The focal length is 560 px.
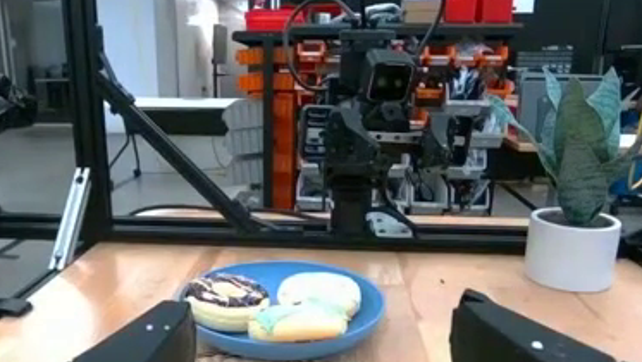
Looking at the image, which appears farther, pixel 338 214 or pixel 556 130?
pixel 338 214

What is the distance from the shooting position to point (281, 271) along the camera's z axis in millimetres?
606

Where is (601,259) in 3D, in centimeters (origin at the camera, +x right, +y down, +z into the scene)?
(30.2, 8.6, 62.7)

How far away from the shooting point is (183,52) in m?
4.778

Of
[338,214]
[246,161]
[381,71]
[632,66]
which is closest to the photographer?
[381,71]

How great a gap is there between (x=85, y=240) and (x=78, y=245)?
0.013m

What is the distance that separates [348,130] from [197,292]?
0.224 meters

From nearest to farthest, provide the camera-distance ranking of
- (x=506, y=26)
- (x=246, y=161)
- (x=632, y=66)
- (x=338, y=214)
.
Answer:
(x=338, y=214), (x=506, y=26), (x=246, y=161), (x=632, y=66)

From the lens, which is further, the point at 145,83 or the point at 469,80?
the point at 145,83

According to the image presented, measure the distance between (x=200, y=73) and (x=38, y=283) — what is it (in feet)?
14.548

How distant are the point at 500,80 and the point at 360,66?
1.735 meters

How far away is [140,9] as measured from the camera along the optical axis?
4612 millimetres

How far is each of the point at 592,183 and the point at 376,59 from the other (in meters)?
0.263

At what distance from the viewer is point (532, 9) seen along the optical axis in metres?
3.890

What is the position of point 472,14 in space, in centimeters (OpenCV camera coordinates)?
(55.9, -61.8, 219.1)

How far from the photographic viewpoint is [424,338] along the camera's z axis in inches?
20.26

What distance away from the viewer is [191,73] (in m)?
4.822

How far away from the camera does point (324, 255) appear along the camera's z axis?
731 millimetres

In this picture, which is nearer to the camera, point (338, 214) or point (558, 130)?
point (558, 130)

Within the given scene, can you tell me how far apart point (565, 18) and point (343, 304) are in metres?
3.882

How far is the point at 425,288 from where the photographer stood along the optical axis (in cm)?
63.0

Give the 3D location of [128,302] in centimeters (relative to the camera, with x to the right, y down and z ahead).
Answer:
(-20.4, 12.8, 56.5)

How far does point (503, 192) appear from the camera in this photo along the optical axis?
364.8cm
